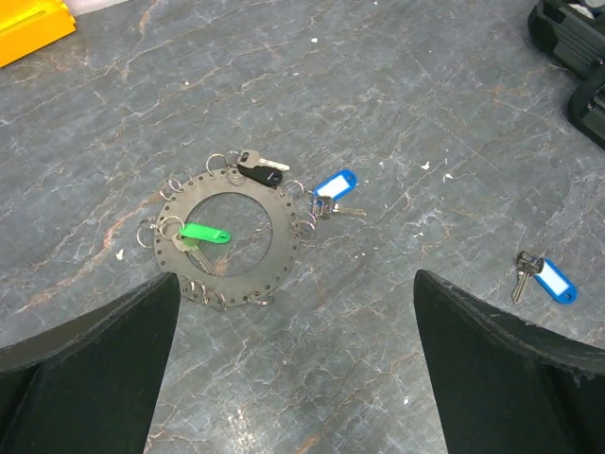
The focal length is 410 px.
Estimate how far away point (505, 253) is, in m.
0.389
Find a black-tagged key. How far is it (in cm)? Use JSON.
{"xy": [264, 174], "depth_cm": 41.3}
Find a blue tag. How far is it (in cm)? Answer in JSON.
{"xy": [550, 278], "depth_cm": 37.7}
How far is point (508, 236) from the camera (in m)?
0.395
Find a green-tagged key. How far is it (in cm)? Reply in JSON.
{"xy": [194, 231], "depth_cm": 38.3}
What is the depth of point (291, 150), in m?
0.427
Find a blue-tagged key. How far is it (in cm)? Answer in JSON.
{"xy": [338, 184], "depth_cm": 41.0}
